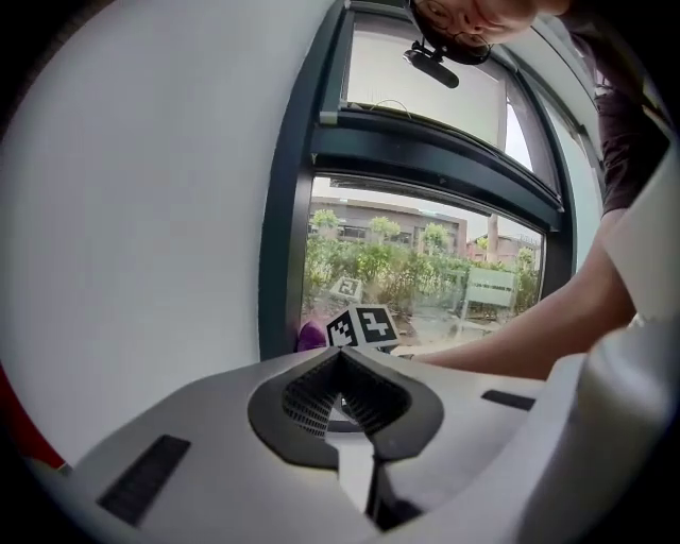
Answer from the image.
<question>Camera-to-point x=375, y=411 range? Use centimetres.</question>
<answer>6.8 centimeters</answer>
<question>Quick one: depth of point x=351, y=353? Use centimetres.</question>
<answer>9.4 centimeters</answer>
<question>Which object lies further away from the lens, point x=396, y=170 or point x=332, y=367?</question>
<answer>point x=396, y=170</answer>
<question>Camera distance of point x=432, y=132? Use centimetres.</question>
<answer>22.0 centimeters</answer>
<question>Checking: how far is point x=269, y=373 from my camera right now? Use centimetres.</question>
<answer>6.8 centimeters</answer>
